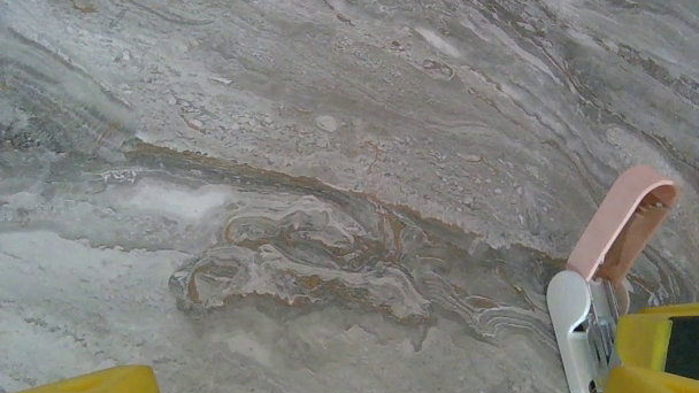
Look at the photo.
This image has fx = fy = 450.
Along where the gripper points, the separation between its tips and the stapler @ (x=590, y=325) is 98 millimeters.
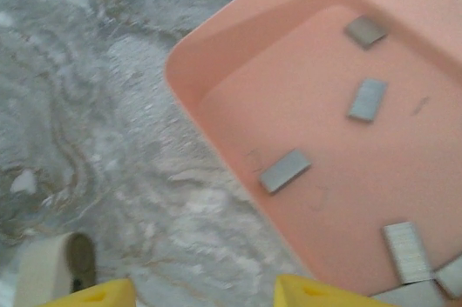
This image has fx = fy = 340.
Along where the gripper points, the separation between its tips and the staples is 92 millimeters.
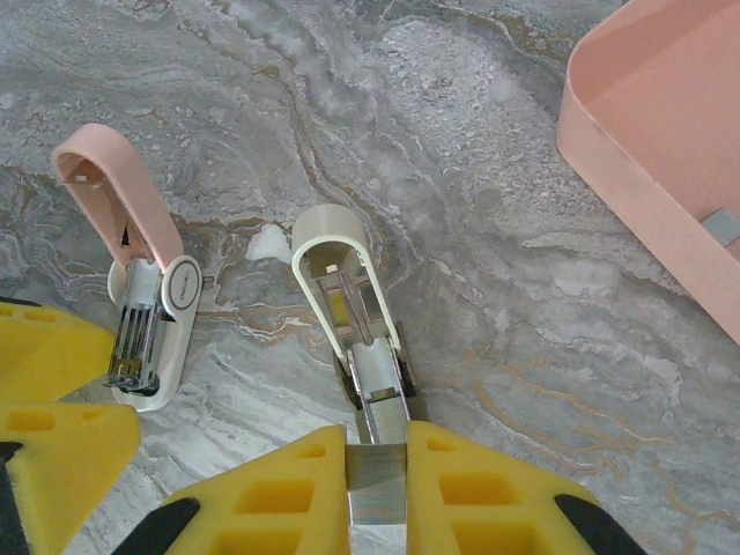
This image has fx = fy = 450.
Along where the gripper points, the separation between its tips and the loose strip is 93 millimeters.
